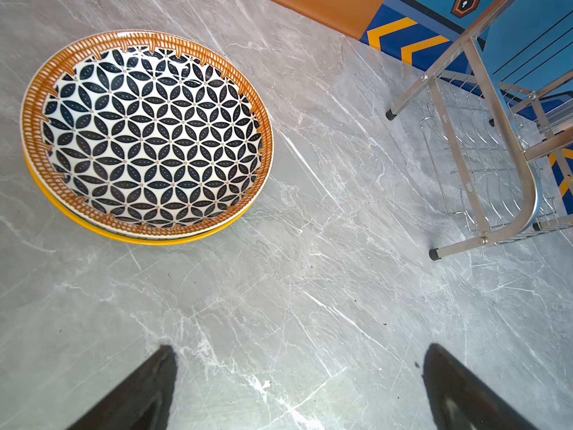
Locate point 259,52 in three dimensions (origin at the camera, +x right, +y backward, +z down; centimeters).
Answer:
(-3.8, -37.4, -22.1)

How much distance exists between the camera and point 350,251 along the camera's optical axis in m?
0.327

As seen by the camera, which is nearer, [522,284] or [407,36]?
[522,284]

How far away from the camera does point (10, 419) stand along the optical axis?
0.194 meters

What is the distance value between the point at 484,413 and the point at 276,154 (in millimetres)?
303

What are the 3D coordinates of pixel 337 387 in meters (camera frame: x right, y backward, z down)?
(0.055, -0.272, 0.174)

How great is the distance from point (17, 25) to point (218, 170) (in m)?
0.237

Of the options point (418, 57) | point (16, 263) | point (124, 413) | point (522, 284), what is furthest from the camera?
point (418, 57)

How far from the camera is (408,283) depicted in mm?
343

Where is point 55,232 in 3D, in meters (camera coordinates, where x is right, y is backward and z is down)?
(-0.199, -0.235, 0.015)

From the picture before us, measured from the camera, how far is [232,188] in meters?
0.276

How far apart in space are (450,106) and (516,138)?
0.299 metres

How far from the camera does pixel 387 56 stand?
0.482 metres

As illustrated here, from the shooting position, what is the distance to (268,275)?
0.284 m

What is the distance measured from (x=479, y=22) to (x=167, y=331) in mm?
456

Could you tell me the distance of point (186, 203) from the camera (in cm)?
26.3

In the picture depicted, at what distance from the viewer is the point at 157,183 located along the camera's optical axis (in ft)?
0.858

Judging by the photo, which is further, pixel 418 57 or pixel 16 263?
pixel 418 57

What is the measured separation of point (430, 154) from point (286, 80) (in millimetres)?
278

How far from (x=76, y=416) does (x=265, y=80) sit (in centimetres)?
38.0

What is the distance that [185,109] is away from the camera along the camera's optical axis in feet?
0.969

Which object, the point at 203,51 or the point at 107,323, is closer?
the point at 107,323

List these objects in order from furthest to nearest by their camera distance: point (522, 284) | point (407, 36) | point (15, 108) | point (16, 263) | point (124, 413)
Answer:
point (407, 36)
point (522, 284)
point (15, 108)
point (16, 263)
point (124, 413)
